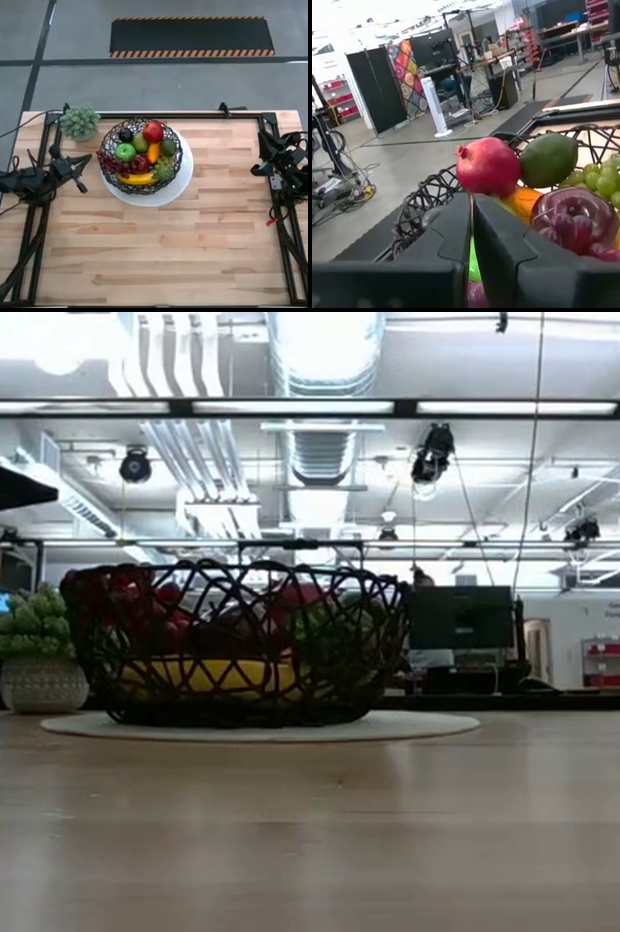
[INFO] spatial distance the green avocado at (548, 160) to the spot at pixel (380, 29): 5.57 m
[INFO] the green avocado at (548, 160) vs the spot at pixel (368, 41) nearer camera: the green avocado at (548, 160)
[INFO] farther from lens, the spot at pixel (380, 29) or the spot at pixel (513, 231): the spot at pixel (380, 29)
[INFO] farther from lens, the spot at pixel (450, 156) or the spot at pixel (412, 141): the spot at pixel (412, 141)
